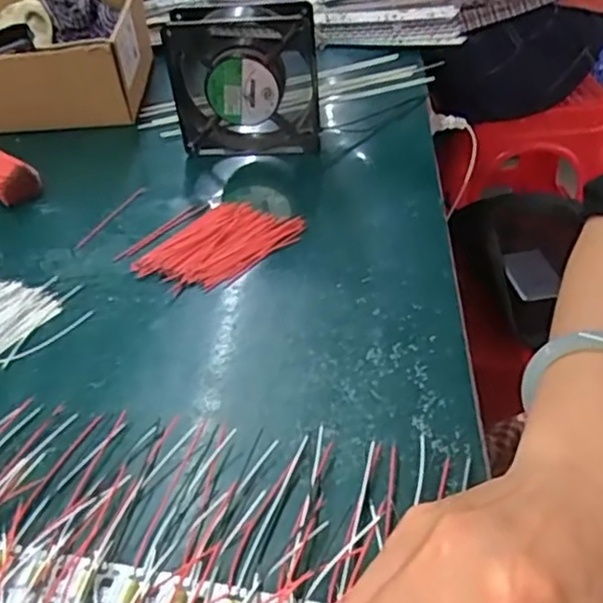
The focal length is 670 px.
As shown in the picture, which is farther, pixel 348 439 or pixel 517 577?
pixel 348 439

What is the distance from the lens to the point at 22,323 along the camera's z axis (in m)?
0.439

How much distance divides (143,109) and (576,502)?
0.555 metres

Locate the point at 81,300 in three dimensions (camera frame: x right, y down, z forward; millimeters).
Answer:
(-150, -1, 456)

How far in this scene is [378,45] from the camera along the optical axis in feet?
2.360

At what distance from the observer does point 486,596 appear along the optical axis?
20.5 cm

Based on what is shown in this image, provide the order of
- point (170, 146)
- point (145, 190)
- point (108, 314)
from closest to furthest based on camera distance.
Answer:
point (108, 314) → point (145, 190) → point (170, 146)

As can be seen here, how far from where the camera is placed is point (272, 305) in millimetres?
441

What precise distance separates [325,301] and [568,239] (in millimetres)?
419

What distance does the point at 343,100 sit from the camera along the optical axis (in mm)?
631

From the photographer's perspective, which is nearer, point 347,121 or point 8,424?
point 8,424

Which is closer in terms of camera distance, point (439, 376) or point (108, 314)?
point (439, 376)

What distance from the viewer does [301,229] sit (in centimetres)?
49.9

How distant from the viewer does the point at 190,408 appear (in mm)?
377

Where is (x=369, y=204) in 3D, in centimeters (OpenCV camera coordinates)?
(5.3, -7.6, 52.9)

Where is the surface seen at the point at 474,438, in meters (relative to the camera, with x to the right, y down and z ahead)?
(0.090, 0.071, 0.355)

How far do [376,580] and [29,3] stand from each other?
66.2 cm

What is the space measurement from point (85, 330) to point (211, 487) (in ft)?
0.502

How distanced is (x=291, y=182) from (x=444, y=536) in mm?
398

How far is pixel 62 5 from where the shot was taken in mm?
668

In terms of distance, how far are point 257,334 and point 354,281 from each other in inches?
3.11

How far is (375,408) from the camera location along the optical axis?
37.3 centimetres

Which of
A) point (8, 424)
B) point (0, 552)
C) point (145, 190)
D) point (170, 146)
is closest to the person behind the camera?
point (0, 552)
